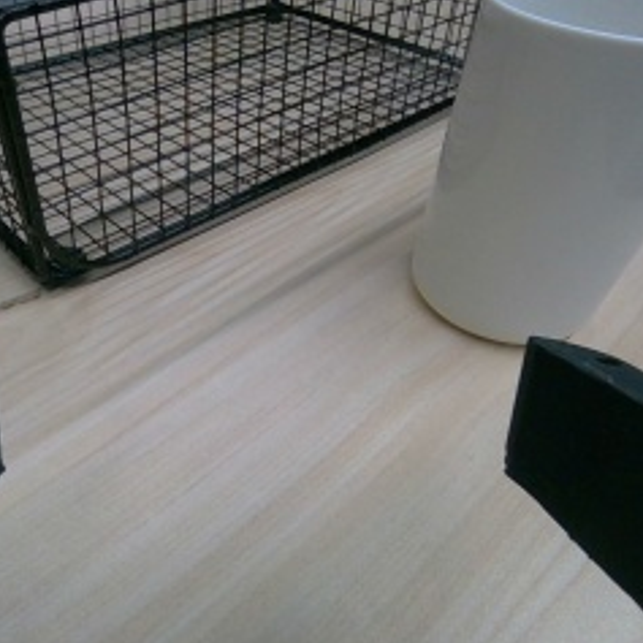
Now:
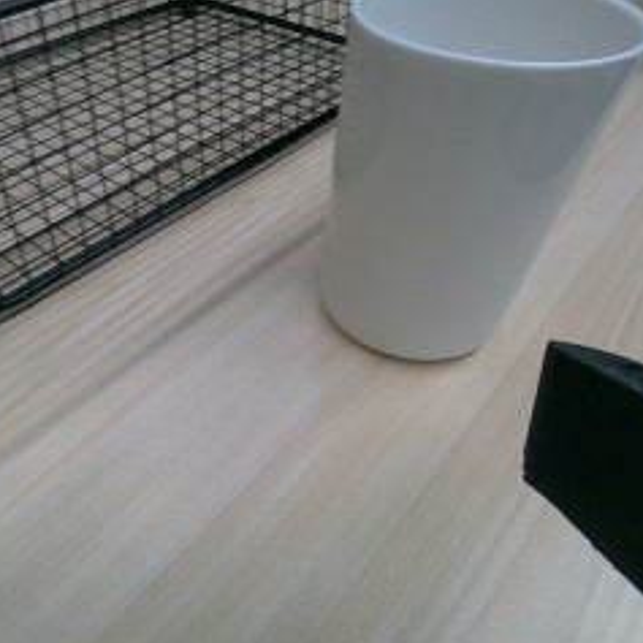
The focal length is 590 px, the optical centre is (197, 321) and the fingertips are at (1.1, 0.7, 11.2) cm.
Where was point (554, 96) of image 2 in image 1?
out of view
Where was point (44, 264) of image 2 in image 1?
[147, 228]
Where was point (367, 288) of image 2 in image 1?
[466, 267]
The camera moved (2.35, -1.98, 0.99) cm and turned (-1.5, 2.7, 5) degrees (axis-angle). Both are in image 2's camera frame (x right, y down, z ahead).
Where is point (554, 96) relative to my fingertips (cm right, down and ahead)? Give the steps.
Same point in image 1: out of view, so can't triangulate
Depth by eye ≈ 12.7 cm
Right of the camera = (x − centre x) × depth ÷ focal length = (554 − 197) × 12.7 ÷ 590 = 7.7 cm
Down from the camera = (y − centre y) × depth ÷ focal length = (96 − 321) × 12.7 ÷ 590 = -4.8 cm
Offset = (right, down, depth) − fingertips = (7.7, -4.8, 12.7) − (1.1, 0.7, 11.2) = (6.6, -5.5, 1.5) cm
If I closed now, would that point be between the fingertips? no
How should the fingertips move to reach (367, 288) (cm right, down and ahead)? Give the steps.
Same point in image 1: (466, 267)
Lens distortion: small
Without the rotation = (466, 267) rotated by (1.5, -2.7, -5) degrees = (428, 231)
Disparity in x = 428 − 367 = 61 px
Pixels from centre = 428 − 197 = 231 px
Depth = (focal length × move right − pixels from centre × move ahead) ÷ disparity = (590 × 2.35 − 231 × 0.99) ÷ 61 = (1386.5 − 228.69) ÷ 61 = 1157.81 ÷ 61 = 19.0 cm
Right of the camera = (x − centre x) × depth ÷ focal length = (367 − 197) × 19.0 ÷ 590 = 5.5 cm
Down from the camera = (y − centre y) × depth ÷ focal length = (288 − 321) × 19.0 ÷ 590 = -1.1 cm
Offset = (right, down, depth) − fingertips = (5.5, -1.1, 19.0) − (1.1, 0.7, 11.2) = (4.4, -1.8, 7.8) cm
If I closed now, would that point be between the fingertips? no
